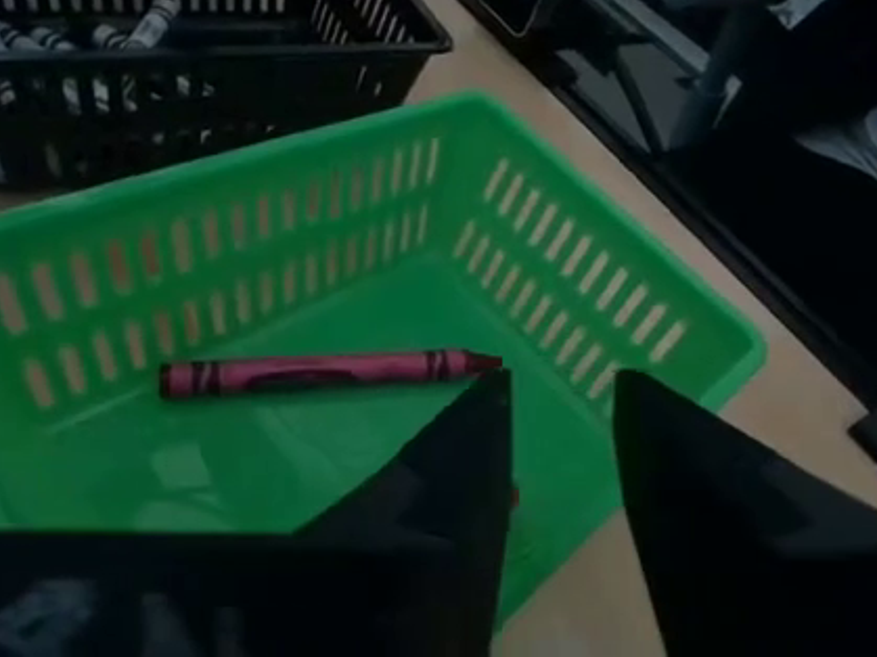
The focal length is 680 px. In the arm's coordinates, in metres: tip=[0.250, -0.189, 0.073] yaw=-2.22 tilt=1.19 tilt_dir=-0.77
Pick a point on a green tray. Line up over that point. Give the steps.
Green tray: at (252, 262)
Spot straight below the gripper: (455, 599)
Offset right in the image ≈ -0.066 m
Offset up in the image ≈ 0.065 m
Image right, in the arm's axes = (cos(yaw), sin(yaw)) = (cos(-2.22), sin(-2.22)) = (-0.605, -0.797)
Image up, in the arm's axes = (-sin(yaw), cos(yaw)) = (0.797, -0.605)
Move = offset right × image right + offset up × image up = -0.066 × (-0.605, -0.797) + 0.065 × (0.797, -0.605) = (0.092, 0.013) m
Goal = tip + move = (0.250, -0.189) + (0.092, 0.013) = (0.342, -0.176) m
Length of the move = √(0.092² + 0.013²) = 0.093 m
Lined up already (within 0.02 m)? 0.093 ≥ 0.02, so no
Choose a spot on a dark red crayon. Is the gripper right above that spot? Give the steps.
Dark red crayon: at (325, 373)
Spot straight below the gripper: (455, 599)
Offset right in the image ≈ -0.041 m
Offset up in the image ≈ 0.051 m
Image right, in the arm's axes = (cos(yaw), sin(yaw)) = (cos(-2.22), sin(-2.22)) = (-0.605, -0.797)
Image up, in the arm's axes = (-sin(yaw), cos(yaw)) = (0.797, -0.605)
Move = offset right × image right + offset up × image up = -0.041 × (-0.605, -0.797) + 0.051 × (0.797, -0.605) = (0.065, 0.002) m
Goal = tip + move = (0.250, -0.189) + (0.065, 0.002) = (0.315, -0.187) m
Length of the move = √(0.065² + 0.002²) = 0.065 m
Lined up (within 0.02 m)? 0.065 ≥ 0.02, so no
